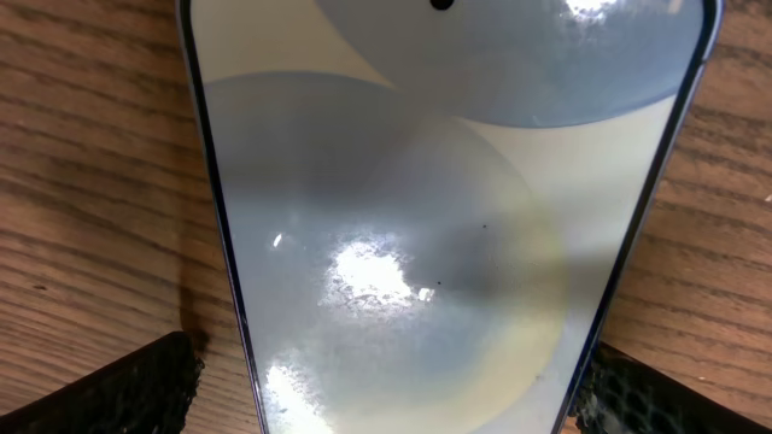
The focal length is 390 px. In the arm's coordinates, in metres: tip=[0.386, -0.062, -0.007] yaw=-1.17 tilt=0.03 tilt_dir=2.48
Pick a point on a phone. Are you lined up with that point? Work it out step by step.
Phone: pixel (438, 133)
Going straight down, the gripper lands at: (383, 356)
Offset right in the picture ≈ 0.009 m
Offset up in the picture ≈ 0.057 m
Picture right, in the arm's axes = (cos(yaw), sin(yaw)) = (cos(-1.17), sin(-1.17)) = (0.390, -0.921)
Picture up, in the arm's axes = (-sin(yaw), cos(yaw)) = (0.921, 0.390)
Move = offset right × picture right + offset up × picture up = 0.009 × (0.390, -0.921) + 0.057 × (0.921, 0.390) = (0.056, 0.014) m
New position = tip + move = (0.386, -0.062) + (0.056, 0.014) = (0.442, -0.048) m
Length of the move = √(0.056² + 0.014²) = 0.058 m
Lined up (within 0.02 m)? 0.058 ≥ 0.02, so no
